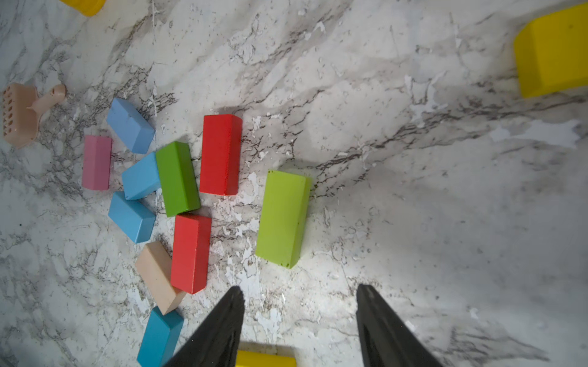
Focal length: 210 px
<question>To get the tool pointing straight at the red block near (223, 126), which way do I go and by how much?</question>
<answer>left 0.059 metres, then up 0.052 metres</answer>
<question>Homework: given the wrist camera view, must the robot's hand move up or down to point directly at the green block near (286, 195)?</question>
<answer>up</answer>
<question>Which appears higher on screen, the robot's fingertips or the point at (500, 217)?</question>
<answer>the point at (500, 217)</answer>
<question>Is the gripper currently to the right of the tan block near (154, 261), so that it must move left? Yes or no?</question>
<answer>yes</answer>
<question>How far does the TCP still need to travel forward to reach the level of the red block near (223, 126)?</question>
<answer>0.102 metres</answer>
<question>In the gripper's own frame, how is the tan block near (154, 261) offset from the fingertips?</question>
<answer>left 0.137 metres, then down 0.065 metres, then forward 0.081 metres</answer>
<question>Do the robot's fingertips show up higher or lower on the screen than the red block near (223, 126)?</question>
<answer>lower</answer>
